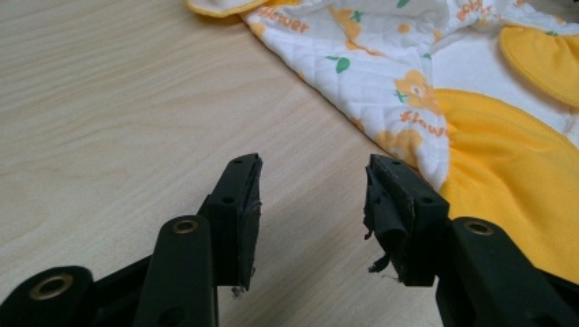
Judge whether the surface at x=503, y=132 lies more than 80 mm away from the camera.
Yep
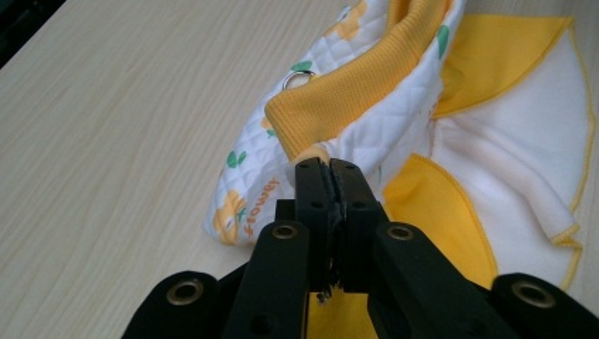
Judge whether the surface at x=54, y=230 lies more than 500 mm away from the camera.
Nope
